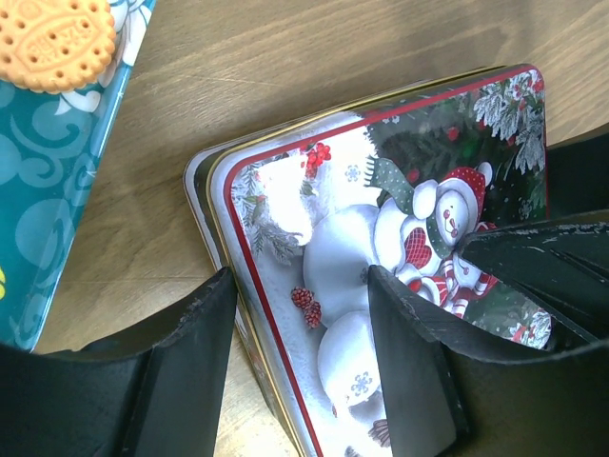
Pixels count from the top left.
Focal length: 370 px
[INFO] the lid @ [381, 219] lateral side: right
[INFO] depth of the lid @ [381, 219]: 15 cm
